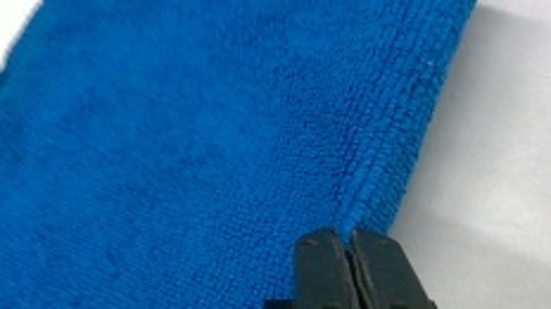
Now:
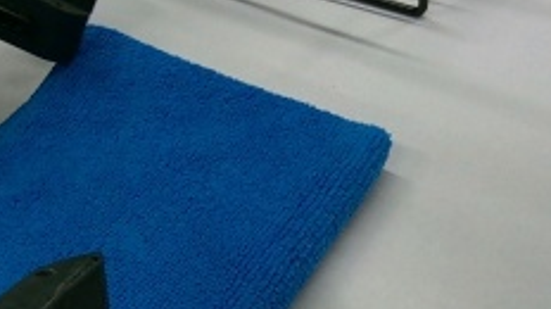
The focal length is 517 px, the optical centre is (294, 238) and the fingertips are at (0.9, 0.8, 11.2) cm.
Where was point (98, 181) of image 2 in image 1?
[158, 77]
